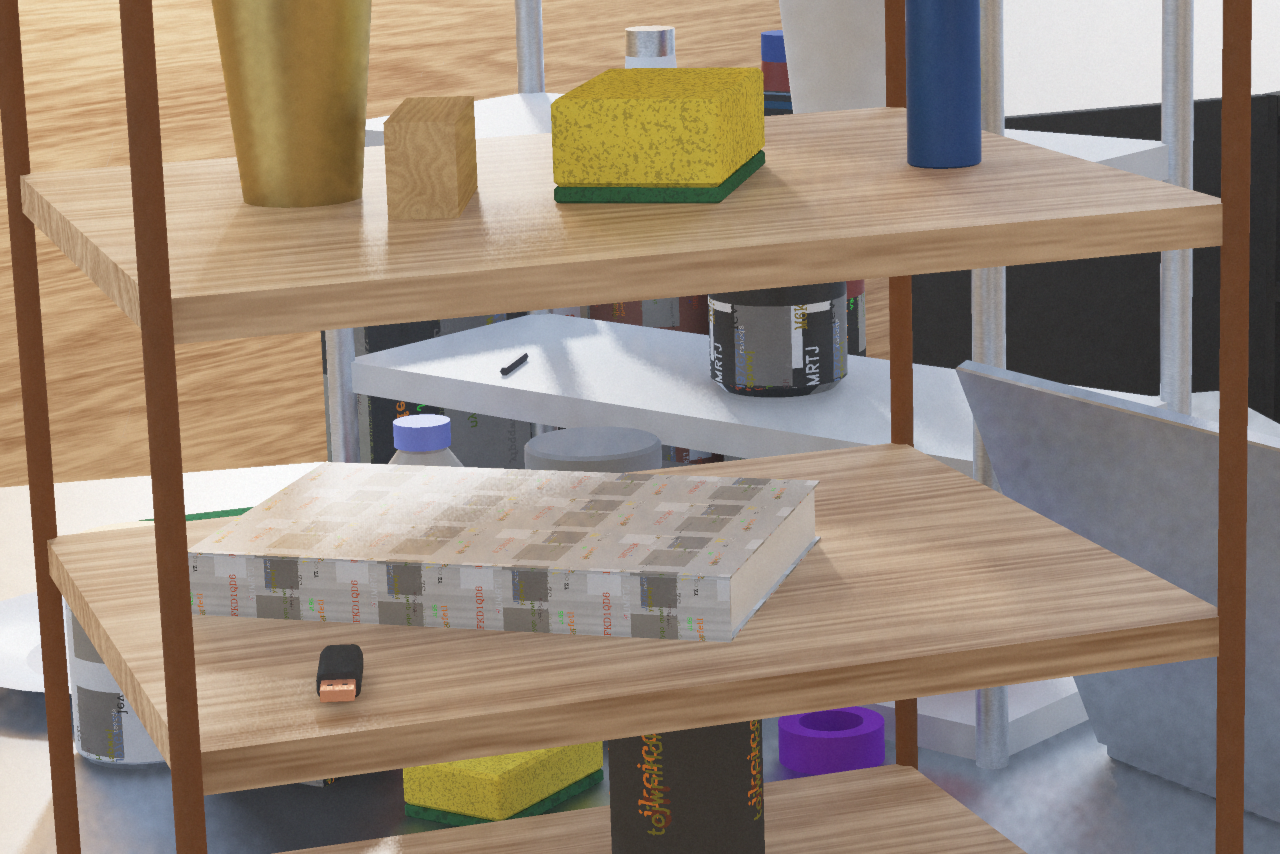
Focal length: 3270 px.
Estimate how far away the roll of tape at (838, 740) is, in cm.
157.3
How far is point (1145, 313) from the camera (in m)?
2.82
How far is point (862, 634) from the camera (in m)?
1.21
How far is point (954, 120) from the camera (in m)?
1.28
